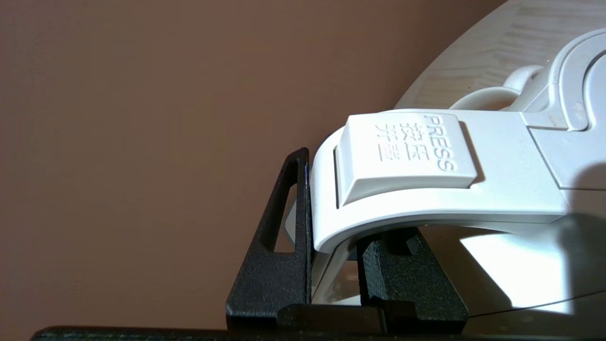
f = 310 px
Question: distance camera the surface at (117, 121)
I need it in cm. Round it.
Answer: Around 35 cm.

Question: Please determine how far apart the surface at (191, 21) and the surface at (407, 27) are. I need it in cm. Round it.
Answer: Around 31 cm.

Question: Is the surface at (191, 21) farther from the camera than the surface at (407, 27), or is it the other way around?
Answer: The surface at (407, 27).

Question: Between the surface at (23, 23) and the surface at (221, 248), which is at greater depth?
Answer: The surface at (221, 248).

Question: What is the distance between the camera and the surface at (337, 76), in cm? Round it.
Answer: Around 44 cm.

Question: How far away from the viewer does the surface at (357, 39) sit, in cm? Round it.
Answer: Around 44 cm.

